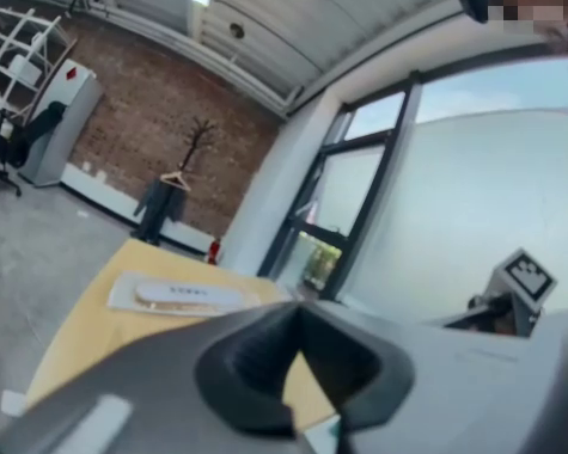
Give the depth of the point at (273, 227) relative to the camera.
It's 1.79 meters away.
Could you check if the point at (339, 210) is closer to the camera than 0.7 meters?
no
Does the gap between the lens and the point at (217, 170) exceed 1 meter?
yes
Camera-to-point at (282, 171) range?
That's 1.72 meters.
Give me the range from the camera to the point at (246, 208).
The depth is 2.30 meters.
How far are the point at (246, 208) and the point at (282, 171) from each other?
It comes to 0.81 meters.
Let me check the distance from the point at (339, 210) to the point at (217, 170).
Straight line: 1.93 meters.
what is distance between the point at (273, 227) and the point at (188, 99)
2.27 meters or so.
